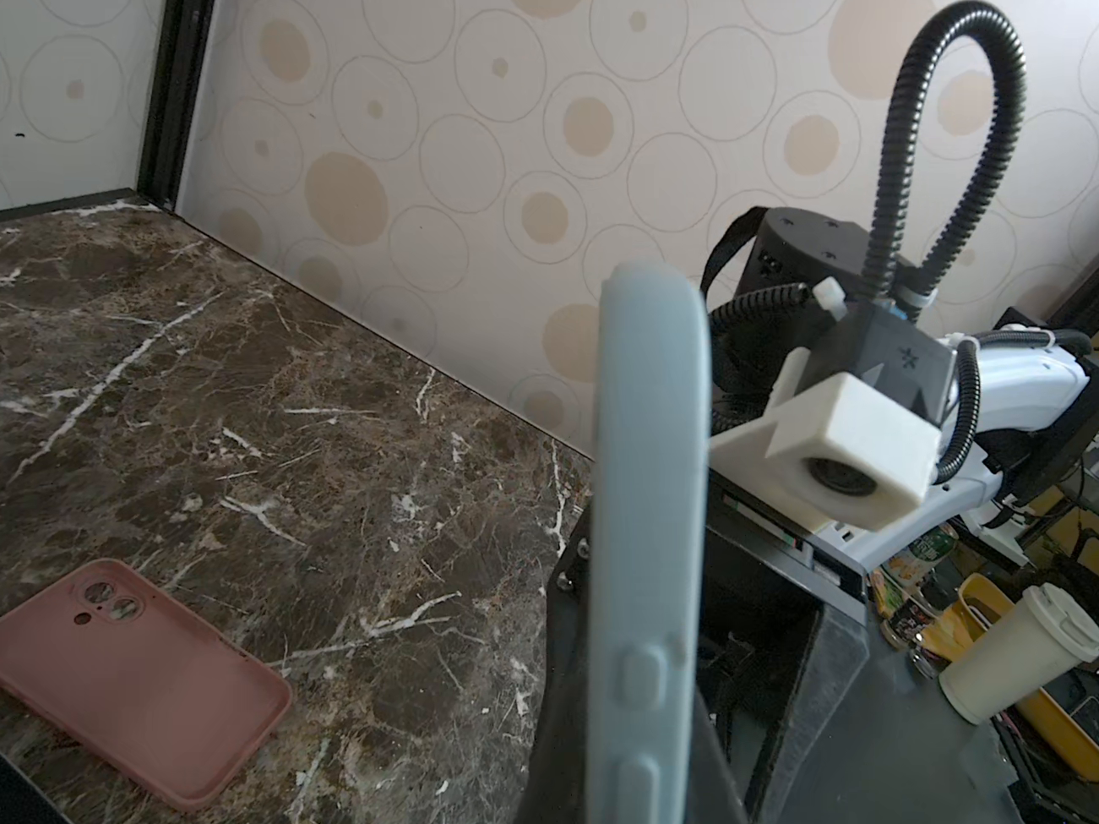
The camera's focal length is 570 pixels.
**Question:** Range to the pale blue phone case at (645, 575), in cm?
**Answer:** 5.4 cm

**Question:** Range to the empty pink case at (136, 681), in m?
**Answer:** 0.326 m

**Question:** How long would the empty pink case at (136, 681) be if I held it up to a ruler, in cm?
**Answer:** 15.3 cm

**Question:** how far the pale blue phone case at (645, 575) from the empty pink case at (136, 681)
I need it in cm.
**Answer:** 41.8 cm

